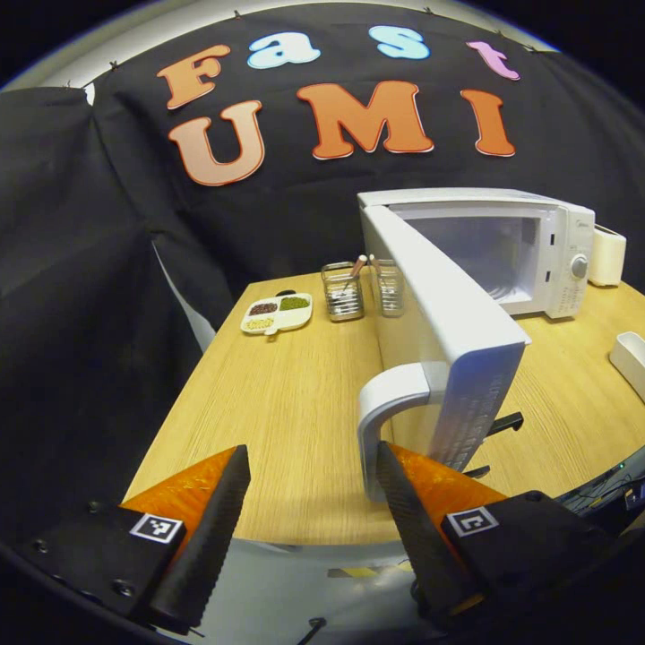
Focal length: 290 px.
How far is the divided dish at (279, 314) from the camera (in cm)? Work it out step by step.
Real span ≈ 17.3 cm
Opposite edges: (241, 323), (312, 304)
Span in pixels = √((312 − 241)² + (323 − 304)²) = 73 px
Depth = focal length × real span ÷ span in pixels = 290 × 17.3 ÷ 73 = 68.7 cm
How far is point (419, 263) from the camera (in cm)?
14.4
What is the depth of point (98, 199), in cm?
62.0
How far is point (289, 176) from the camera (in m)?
0.756
